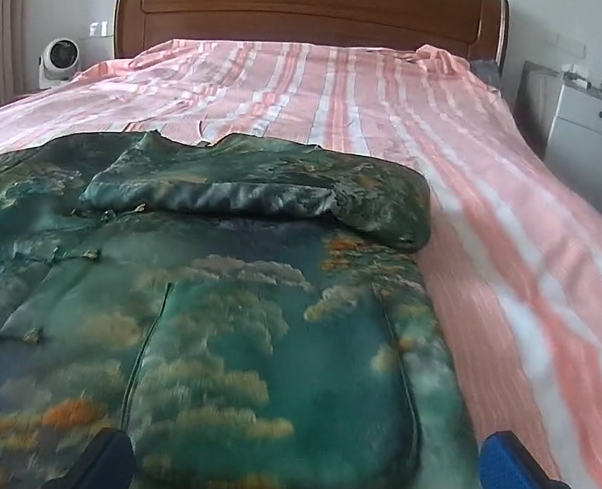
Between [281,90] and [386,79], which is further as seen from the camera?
[386,79]

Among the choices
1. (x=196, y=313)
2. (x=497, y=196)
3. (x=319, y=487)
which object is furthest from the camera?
(x=497, y=196)

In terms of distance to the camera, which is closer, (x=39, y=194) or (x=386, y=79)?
(x=39, y=194)

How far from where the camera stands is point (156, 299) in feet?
0.76

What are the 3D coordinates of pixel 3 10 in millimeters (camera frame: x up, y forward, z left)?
(1470, 1813, 1717)

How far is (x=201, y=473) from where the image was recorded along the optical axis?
0.471 feet

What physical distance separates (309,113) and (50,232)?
0.77m

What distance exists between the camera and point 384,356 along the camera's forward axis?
0.21 meters

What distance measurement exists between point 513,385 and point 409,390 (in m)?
0.10

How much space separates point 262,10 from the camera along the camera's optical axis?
1.78 meters

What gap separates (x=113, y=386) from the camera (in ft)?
0.58

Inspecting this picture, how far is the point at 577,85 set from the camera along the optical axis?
154.0 centimetres

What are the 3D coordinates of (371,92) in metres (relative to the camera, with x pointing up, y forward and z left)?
(0.545, 1.454, -0.247)

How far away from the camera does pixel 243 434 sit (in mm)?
162

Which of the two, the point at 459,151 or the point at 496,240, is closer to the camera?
the point at 496,240

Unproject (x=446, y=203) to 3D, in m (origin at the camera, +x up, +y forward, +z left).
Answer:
(0.056, 0.528, -0.185)

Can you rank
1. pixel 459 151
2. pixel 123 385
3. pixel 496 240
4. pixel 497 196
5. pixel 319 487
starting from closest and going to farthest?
pixel 319 487
pixel 123 385
pixel 496 240
pixel 497 196
pixel 459 151

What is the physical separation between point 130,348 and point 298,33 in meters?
1.89

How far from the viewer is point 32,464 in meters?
0.13

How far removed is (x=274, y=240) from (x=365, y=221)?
0.07 metres

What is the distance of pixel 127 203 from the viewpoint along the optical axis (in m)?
0.35

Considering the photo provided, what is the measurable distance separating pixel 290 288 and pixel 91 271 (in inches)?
5.03

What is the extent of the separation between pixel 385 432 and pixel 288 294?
0.10 m
